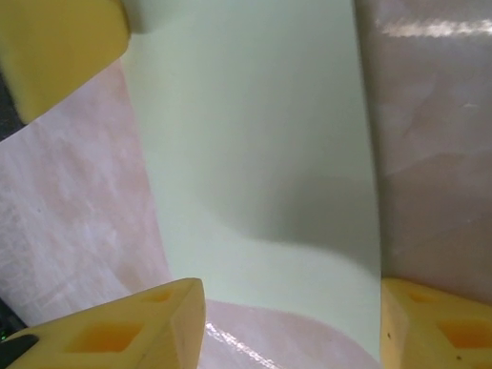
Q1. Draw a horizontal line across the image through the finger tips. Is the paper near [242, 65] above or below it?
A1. Above

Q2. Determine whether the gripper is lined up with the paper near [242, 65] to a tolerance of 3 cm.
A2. No

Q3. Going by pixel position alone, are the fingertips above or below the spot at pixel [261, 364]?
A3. Above

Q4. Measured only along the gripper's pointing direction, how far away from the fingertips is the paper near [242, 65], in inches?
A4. About 1.2 in

